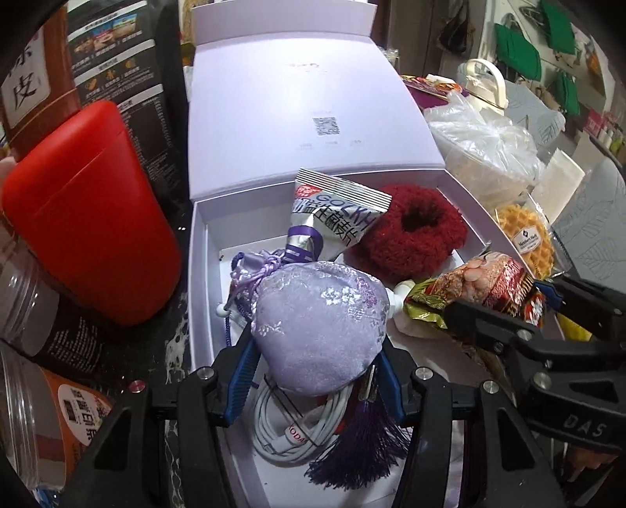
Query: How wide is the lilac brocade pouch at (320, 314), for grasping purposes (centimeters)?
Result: 5.6
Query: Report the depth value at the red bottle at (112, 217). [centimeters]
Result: 9.8
